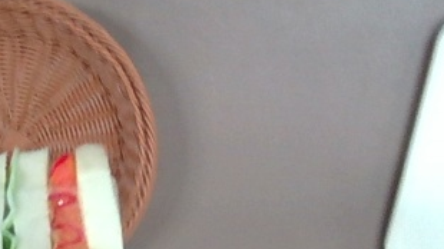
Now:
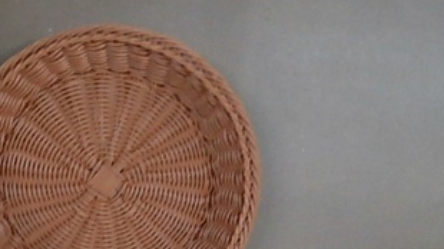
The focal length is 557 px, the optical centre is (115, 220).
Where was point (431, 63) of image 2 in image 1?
out of view
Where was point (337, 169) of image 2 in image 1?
[253, 107]
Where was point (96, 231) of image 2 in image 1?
hidden
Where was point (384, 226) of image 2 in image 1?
[312, 162]
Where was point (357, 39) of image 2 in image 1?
out of view
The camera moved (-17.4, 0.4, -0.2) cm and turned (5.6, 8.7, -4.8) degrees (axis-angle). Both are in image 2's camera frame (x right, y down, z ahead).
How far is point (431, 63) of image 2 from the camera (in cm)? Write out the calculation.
Same point in image 1: out of view, so can't triangulate
Depth ≈ 56.6 cm
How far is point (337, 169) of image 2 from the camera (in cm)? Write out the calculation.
Same point in image 1: (253, 107)
Lens distortion: small
Without the rotation = (253, 107) rotated by (-5.6, -8.7, 4.8) degrees = (171, 173)
Disparity in x = 171 - 337 = -166 px
Pixels from centre = 171 - 115 = 56 px
Depth = (focal length * move right - pixels from centre * move ahead) / disparity = (557 * (-17.4) - 56 * (-0.2)) / (-166) = (-9691.8 - (-11.2)) / (-166) = -9680.6 / (-166) = 58.3 cm
